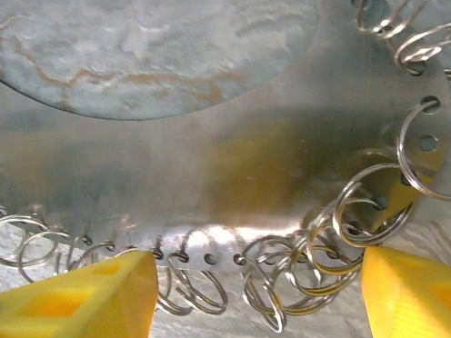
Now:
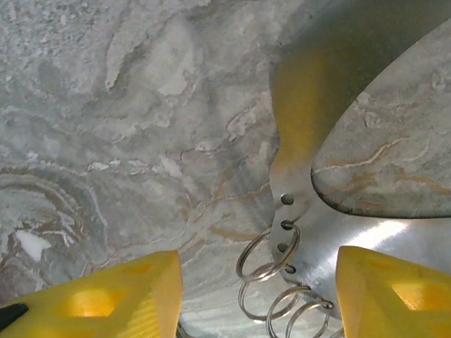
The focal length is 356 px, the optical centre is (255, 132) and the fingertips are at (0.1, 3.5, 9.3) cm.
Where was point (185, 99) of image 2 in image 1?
out of view
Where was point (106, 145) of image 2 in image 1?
out of view
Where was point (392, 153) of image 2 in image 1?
[16, 25]
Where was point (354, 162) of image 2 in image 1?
out of view
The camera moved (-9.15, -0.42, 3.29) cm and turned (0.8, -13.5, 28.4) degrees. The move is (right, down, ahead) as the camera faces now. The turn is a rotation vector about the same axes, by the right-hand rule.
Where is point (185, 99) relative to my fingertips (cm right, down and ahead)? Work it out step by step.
Same point in image 1: out of view, so can't triangulate
Depth: about 10.8 cm
Right of the camera = (x - centre x) * depth / focal length = (185 - 255) * 10.8 / 356 = -2.1 cm
Down from the camera = (y - centre y) * depth / focal length = (99 - 132) * 10.8 / 356 = -1.0 cm
From the fingertips = (right, down, depth) - fingertips = (-2.1, -1.0, 10.8) - (0.1, 3.5, 9.3) = (-2.2, -4.5, 1.5) cm
Between the fingers? no
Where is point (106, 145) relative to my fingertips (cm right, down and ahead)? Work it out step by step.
Same point in image 1: out of view, so can't triangulate
Depth: about 12.7 cm
Right of the camera = (x - centre x) * depth / focal length = (106 - 255) * 12.7 / 356 = -5.3 cm
Down from the camera = (y - centre y) * depth / focal length = (145 - 132) * 12.7 / 356 = 0.5 cm
From the fingertips = (right, down, depth) - fingertips = (-5.3, 0.5, 12.7) - (0.1, 3.5, 9.3) = (-5.4, -3.0, 3.4) cm
Between the fingers? no
